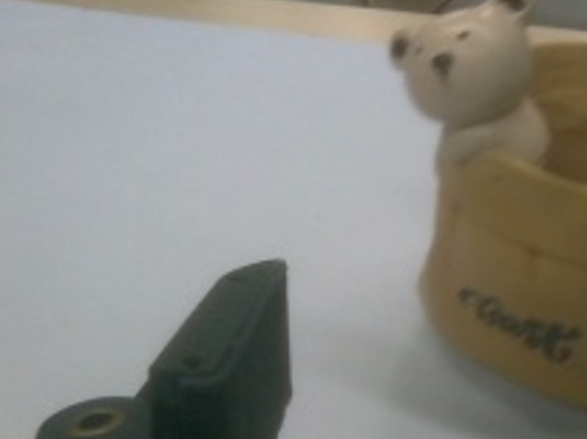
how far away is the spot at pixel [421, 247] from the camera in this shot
22.8 cm.

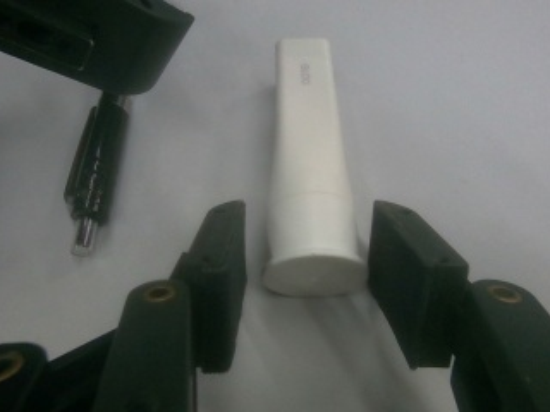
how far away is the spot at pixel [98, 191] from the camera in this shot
11.4 cm.

